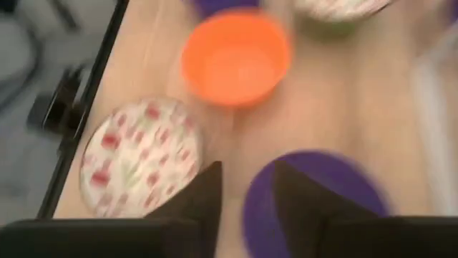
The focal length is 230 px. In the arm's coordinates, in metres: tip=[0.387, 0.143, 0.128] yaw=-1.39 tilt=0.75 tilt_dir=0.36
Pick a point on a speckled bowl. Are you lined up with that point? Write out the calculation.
Speckled bowl: at (139, 158)
Spot straight below the gripper: (258, 192)
Gap right in the image ≈ -0.124 m
Gap up in the image ≈ 0.040 m
Image right, in the arm's axes = (cos(yaw), sin(yaw)) = (cos(-1.39), sin(-1.39)) = (0.180, -0.984)
Image up, in the arm's axes = (-sin(yaw), cos(yaw)) = (0.984, 0.180)
Move = gap right · image right + gap up · image up = -0.124 · (0.180, -0.984) + 0.040 · (0.984, 0.180) = (0.017, 0.129) m
Goal = tip + move = (0.387, 0.143) + (0.017, 0.129) = (0.404, 0.272) m
Length of the move = √(0.017² + 0.129²) = 0.130 m
Lined up (within 0.02 m)? 0.130 ≥ 0.02, so no
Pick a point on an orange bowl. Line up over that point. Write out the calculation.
Orange bowl: at (236, 57)
Spot straight below the gripper: (258, 192)
Gap right in the image ≈ -0.022 m
Gap up in the image ≈ 0.171 m
Image right, in the arm's axes = (cos(yaw), sin(yaw)) = (cos(-1.39), sin(-1.39)) = (0.180, -0.984)
Image up, in the arm's axes = (-sin(yaw), cos(yaw)) = (0.984, 0.180)
Move = gap right · image right + gap up · image up = -0.022 · (0.180, -0.984) + 0.171 · (0.984, 0.180) = (0.164, 0.052) m
Goal = tip + move = (0.387, 0.143) + (0.164, 0.052) = (0.551, 0.195) m
Length of the move = √(0.164² + 0.052²) = 0.172 m
Lined up before the move (within 0.02 m)? 0.172 ≥ 0.02, so no
